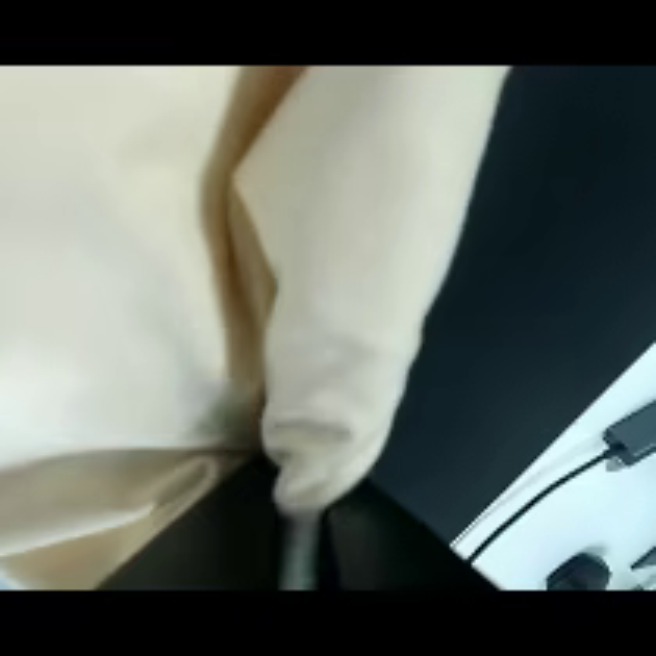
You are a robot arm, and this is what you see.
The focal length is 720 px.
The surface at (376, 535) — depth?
Estimated at 11.6cm.
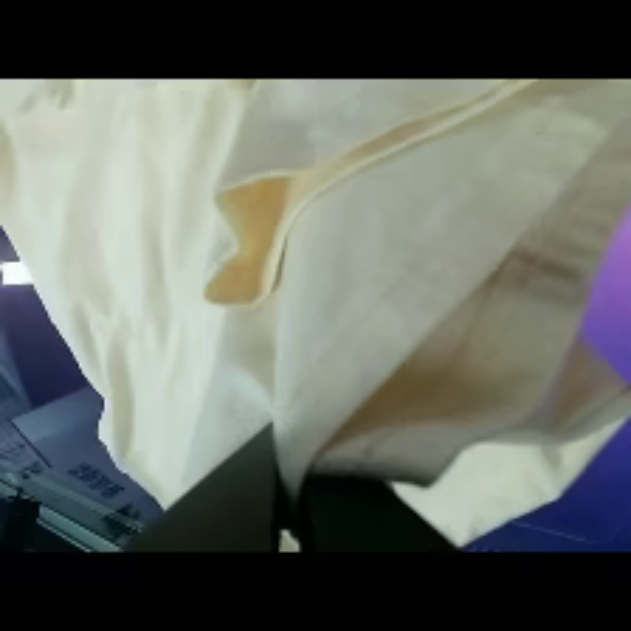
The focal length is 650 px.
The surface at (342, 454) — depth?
Estimated at 13.1cm.
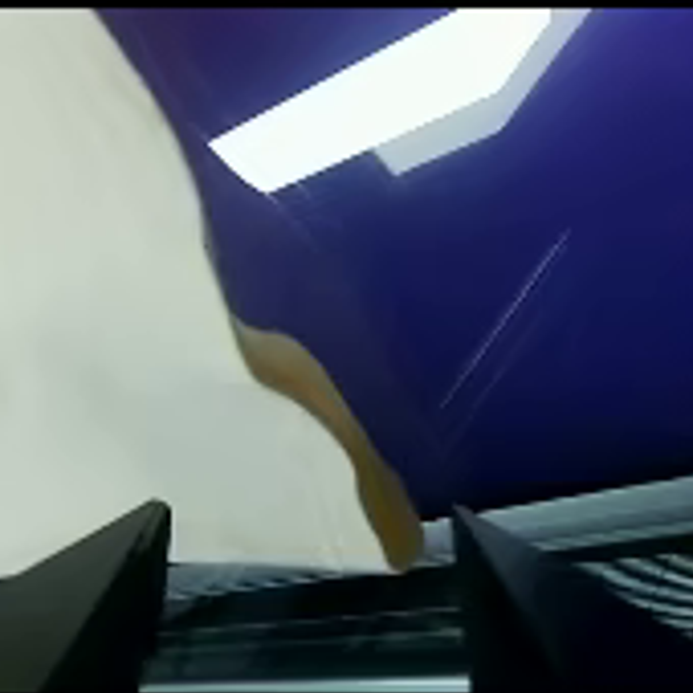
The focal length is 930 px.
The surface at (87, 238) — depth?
Estimated at 22.5cm.
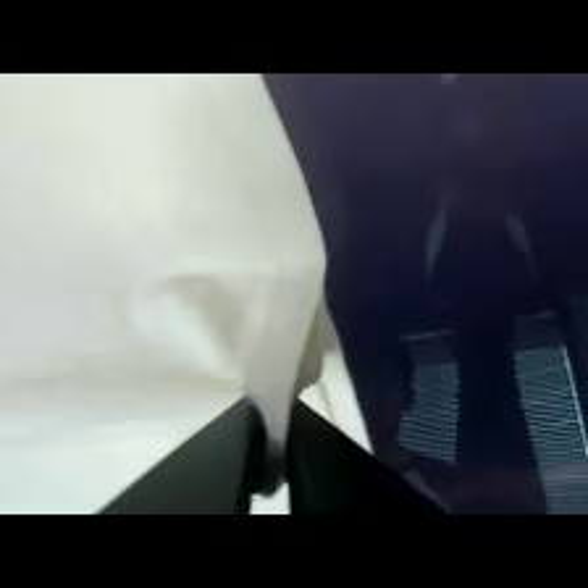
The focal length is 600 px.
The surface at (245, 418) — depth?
Estimated at 14.3cm.
